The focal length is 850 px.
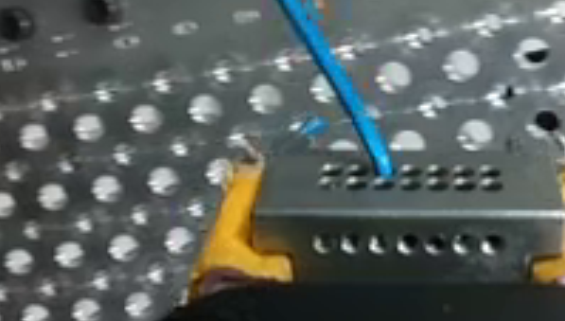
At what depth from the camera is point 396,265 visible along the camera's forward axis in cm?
12.1

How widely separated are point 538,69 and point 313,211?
13.0 cm

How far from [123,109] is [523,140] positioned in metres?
0.124

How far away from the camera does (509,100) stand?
0.232 meters

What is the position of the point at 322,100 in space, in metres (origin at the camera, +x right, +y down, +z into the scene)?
(0.012, -0.018, 0.251)

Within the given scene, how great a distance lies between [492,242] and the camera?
11.9cm

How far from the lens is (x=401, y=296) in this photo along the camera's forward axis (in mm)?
84

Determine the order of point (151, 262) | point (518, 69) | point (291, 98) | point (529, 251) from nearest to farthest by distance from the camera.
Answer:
1. point (529, 251)
2. point (518, 69)
3. point (291, 98)
4. point (151, 262)

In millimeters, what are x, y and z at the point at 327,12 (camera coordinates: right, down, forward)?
(13, -42, 243)

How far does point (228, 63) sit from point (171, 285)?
77 millimetres

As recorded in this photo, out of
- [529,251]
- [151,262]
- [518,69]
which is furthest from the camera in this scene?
[151,262]

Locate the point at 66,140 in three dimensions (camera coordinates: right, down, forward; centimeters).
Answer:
(-6.8, -0.6, 28.4)

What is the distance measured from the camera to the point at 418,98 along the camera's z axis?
9.47 inches

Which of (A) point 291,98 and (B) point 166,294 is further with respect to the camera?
(B) point 166,294

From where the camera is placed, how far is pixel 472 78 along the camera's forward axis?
0.234 metres

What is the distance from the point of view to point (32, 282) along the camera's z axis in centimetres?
30.3

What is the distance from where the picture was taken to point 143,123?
273 millimetres

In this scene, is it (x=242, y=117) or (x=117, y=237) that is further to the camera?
(x=117, y=237)

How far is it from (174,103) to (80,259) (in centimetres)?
6.6

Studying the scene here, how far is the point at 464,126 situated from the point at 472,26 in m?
0.029

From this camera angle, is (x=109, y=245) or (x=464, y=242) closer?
(x=464, y=242)

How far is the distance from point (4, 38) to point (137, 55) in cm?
4.4

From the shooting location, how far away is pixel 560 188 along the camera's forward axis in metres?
0.118
